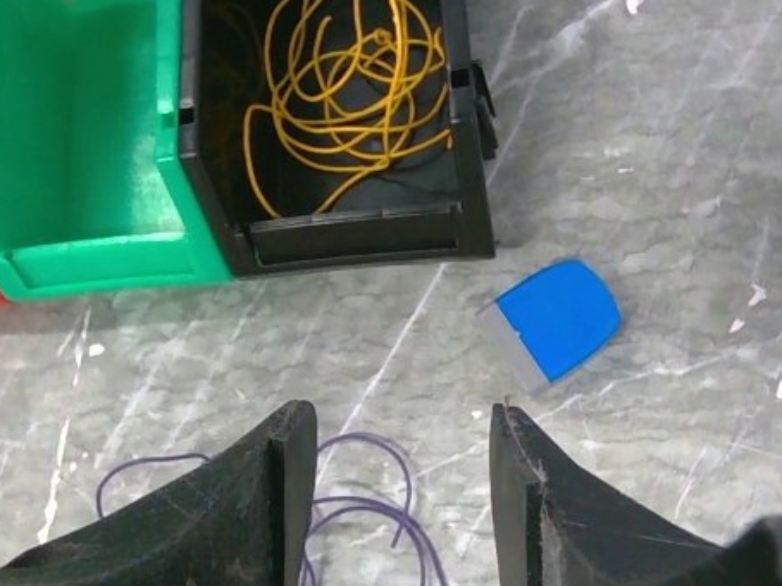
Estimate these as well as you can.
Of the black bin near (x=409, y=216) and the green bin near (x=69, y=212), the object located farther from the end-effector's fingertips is the green bin.
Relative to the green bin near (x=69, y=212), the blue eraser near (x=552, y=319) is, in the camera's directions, 24.2cm to the right, 5.7cm down and 7.8cm back.
